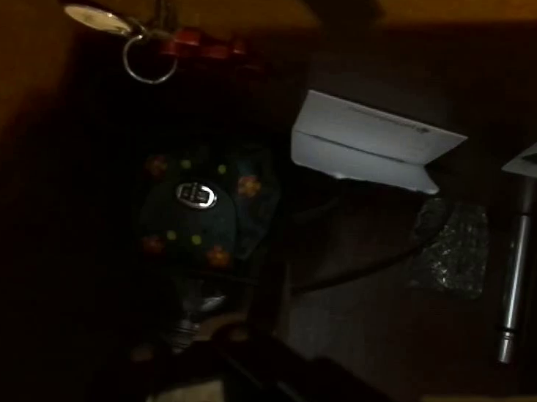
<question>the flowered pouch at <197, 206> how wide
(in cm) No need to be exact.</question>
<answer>9</answer>
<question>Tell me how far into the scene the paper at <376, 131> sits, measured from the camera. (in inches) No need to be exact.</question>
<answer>12</answer>
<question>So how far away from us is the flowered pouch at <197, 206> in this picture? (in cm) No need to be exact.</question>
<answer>34</answer>
